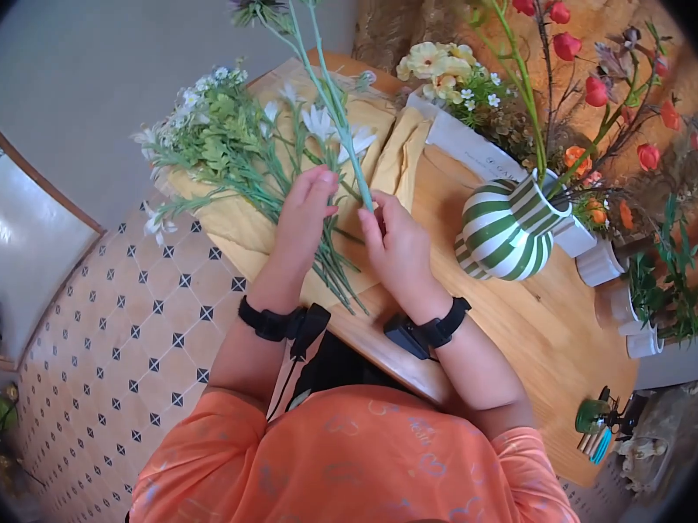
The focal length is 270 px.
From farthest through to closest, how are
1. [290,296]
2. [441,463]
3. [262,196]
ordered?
[262,196] → [290,296] → [441,463]

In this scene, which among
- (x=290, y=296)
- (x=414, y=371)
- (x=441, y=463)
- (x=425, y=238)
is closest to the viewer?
(x=441, y=463)

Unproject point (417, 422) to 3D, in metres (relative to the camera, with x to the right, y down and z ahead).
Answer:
(0.074, 0.171, 0.242)

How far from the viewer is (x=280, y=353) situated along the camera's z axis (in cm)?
32.0

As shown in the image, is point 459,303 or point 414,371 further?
point 414,371

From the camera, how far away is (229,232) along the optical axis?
0.38 m

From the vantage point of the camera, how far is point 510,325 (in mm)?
403

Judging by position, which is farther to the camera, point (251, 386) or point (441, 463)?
point (251, 386)

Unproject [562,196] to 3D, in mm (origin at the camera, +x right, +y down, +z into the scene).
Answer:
(263, -78, 244)

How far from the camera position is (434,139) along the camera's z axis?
0.50 metres

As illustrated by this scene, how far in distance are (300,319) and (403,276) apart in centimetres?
13.1

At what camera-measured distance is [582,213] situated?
0.38 meters

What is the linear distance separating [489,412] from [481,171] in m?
0.44

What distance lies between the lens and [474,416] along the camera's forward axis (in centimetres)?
26.0

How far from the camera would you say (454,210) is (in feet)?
1.47

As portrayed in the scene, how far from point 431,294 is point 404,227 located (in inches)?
3.13

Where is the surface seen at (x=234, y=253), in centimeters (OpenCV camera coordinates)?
(-16.3, -1.1, 35.8)

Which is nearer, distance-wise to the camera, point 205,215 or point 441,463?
point 441,463

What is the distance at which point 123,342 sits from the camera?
3.140ft

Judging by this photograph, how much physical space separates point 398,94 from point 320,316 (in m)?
0.49

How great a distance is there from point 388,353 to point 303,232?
21.6 centimetres

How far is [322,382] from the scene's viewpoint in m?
0.50

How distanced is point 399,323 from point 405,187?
0.20 meters
